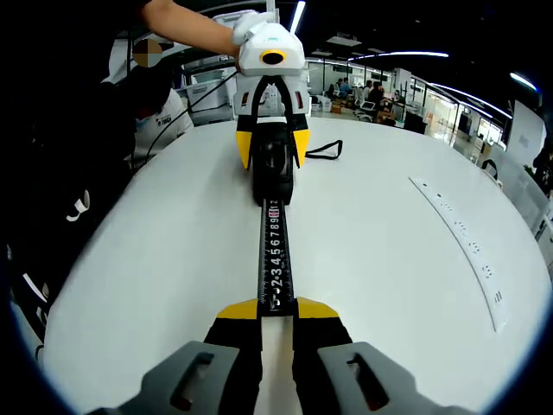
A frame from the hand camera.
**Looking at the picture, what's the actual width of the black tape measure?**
Approx. 0.024 m.

